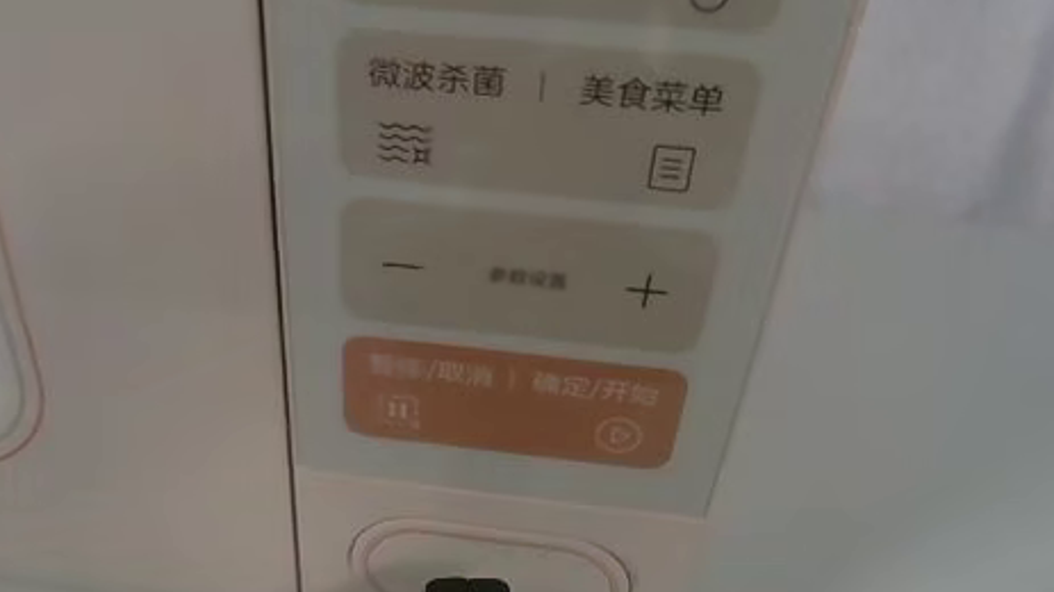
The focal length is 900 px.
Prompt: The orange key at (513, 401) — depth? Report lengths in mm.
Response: Approximately 158 mm

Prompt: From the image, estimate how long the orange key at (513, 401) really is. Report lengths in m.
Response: Approximately 0.059 m

